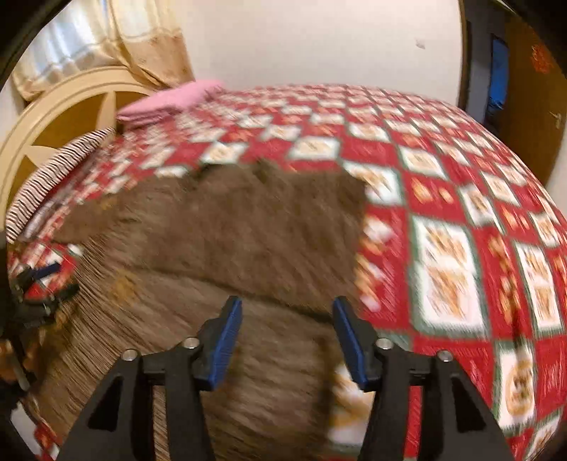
Report the depth value at the sweater located at (226, 227).
a) 9.1 inches b) 5.7 inches
a)
I'd like the distance from the camera to the spot at pixel (434, 279).
a) 6.5 inches b) 3.2 inches c) 0.8 inches d) 1.6 inches
a)
Need depth of the spot at pixel (172, 85) from the camera.
a) 17.4 inches b) 27.3 inches c) 42.9 inches
c)
Is the distance from the camera to the spot at pixel (157, 112) greater than the distance to the spot at pixel (345, 177)?
a) Yes b) No
a)
Is it the case that the spot at pixel (177, 114) is closer to the camera than the spot at pixel (331, 280)?
a) Yes b) No
b)
